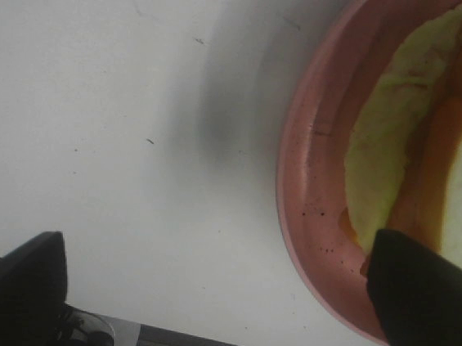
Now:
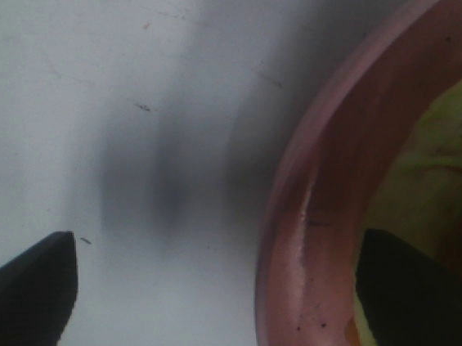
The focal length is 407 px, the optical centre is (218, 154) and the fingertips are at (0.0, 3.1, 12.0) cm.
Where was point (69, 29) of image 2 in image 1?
out of view
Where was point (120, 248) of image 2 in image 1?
[175, 149]
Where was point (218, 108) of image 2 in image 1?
[253, 44]
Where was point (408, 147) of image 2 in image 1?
[388, 71]
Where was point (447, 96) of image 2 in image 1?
[417, 33]
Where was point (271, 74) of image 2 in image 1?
[292, 18]
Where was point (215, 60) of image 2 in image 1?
[253, 7]
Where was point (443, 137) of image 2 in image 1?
[413, 62]
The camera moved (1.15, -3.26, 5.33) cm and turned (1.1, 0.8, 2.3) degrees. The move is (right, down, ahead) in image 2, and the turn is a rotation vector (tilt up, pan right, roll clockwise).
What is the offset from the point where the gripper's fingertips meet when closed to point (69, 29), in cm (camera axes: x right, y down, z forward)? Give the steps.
Same point in image 1: out of view, so can't triangulate
Depth by eye ≈ 12.8 cm
Right of the camera = (x − centre x) × depth ÷ focal length = (69 − 218) × 12.8 ÷ 407 = -4.7 cm
Down from the camera = (y − centre y) × depth ÷ focal length = (29 − 154) × 12.8 ÷ 407 = -3.9 cm
From the fingertips = (right, down, depth) − fingertips = (-4.7, -3.9, 12.8) − (0.0, 3.1, 12.0) = (-4.7, -7.0, 0.8) cm
Between the fingers? no
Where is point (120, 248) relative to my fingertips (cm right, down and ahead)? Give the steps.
Same point in image 1: (175, 149)
Lens distortion: small
Corrected for the turn = (175, 149) rotated by (-1.1, -0.8, -2.3) degrees = (169, 159)
Parallax in y = 159 − 248 = -89 px
Pixels from centre = 159 − 154 = 5 px
Depth = (focal length × move down − pixels from centre × move ahead) ÷ parallax = (407 × (-3.26) − 5 × 5.33) ÷ (-89) = (-1326.82 − 26.65) ÷ (-89) = -1353.47 ÷ (-89) = 15.2 cm
Right of the camera = (x − centre x) × depth ÷ focal length = (120 − 218) × 15.2 ÷ 407 = -3.7 cm
Down from the camera = (y − centre y) × depth ÷ focal length = (248 − 154) × 15.2 ÷ 407 = 3.5 cm
From the fingertips = (right, down, depth) − fingertips = (-3.7, 3.5, 15.2) − (0.0, 3.1, 12.0) = (-3.7, 0.4, 3.2) cm
Between the fingers? no
